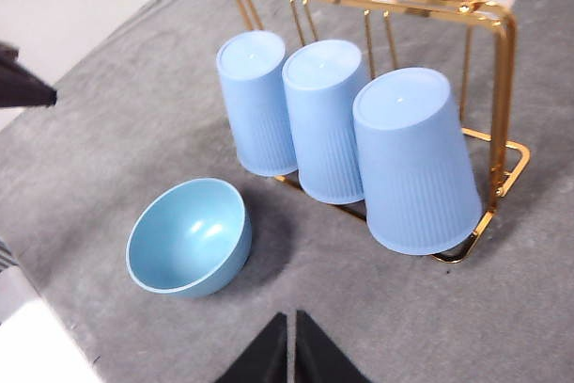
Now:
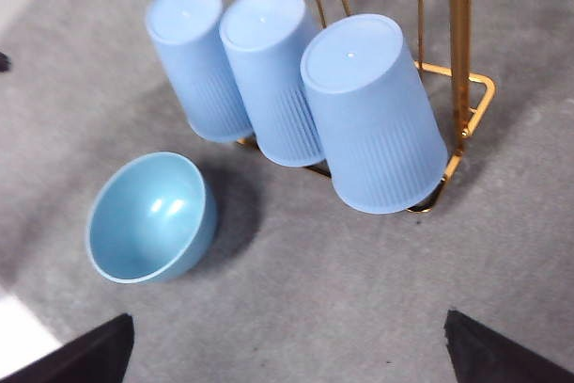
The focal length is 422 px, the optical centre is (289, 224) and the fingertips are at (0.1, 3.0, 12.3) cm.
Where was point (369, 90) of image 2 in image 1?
[414, 130]
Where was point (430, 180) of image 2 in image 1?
[463, 228]
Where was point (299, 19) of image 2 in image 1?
[355, 67]
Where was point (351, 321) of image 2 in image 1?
[372, 361]
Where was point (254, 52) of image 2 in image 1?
[311, 91]
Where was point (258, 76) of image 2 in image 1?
[311, 114]
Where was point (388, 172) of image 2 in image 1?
[424, 212]
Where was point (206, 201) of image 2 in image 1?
[244, 226]
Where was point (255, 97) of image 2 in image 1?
[305, 133]
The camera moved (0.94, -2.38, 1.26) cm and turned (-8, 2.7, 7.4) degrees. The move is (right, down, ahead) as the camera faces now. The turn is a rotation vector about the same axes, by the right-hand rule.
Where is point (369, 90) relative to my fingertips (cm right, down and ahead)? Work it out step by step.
Match in image 1: (414, 130)
Lens distortion: small
With the camera's turn undone = (414, 130) rotated by (8, -2.7, -7.4) degrees = (380, 53)
Shift in y = 53 - 90 = -37 px
Pixels from centre = 53 - 224 = -171 px
Depth = (focal length * move down - pixels from centre * move ahead) / shift = (422 * (-2.38) - (-171) * 1.26) / (-37) = (-1004.36 - (-215.46)) / (-37) = -788.9 / (-37) = 21.3 cm
Right of the camera = (x - centre x) * depth / focal length = (369 - 289) * 21.3 / 422 = 4.0 cm
Down from the camera = (y - centre y) * depth / focal length = (90 - 224) * 21.3 / 422 = -6.8 cm
From the fingertips = (right, down, depth) - fingertips = (4.0, -6.8, 21.3) - (0.1, 3.0, 12.3) = (3.9, -9.8, 9.0) cm
Between the fingers? no
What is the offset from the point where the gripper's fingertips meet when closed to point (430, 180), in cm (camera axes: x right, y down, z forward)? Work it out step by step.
Match in image 1: (463, 228)
Lens distortion: small
With the camera's turn undone = (463, 228) rotated by (8, -2.7, -7.4) degrees = (437, 148)
Shift in y = 148 - 180 = -32 px
Pixels from centre = 148 - 224 = -76 px
Depth = (focal length * move down - pixels from centre * move ahead) / shift = (422 * (-2.38) - (-76) * 1.26) / (-32) = (-1004.36 - (-95.76)) / (-32) = -908.6 / (-32) = 28.4 cm
Right of the camera = (x - centre x) * depth / focal length = (430 - 289) * 28.4 / 422 = 9.5 cm
Down from the camera = (y - centre y) * depth / focal length = (180 - 224) * 28.4 / 422 = -3.0 cm
From the fingertips = (right, down, depth) - fingertips = (9.5, -3.0, 28.4) - (0.1, 3.0, 12.3) = (9.4, -6.0, 16.1) cm
Between the fingers? no
